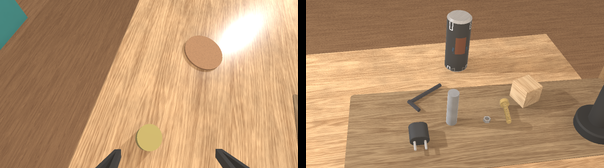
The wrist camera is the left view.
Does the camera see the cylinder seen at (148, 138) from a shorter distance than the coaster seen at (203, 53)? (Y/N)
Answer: Y
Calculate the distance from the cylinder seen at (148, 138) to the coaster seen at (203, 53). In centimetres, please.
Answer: 21.3 centimetres
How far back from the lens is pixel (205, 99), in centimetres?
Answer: 27.6 centimetres
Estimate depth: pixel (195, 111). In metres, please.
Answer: 0.263 metres
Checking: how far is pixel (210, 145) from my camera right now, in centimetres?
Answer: 24.5 centimetres
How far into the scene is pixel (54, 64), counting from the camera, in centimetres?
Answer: 119.1 centimetres
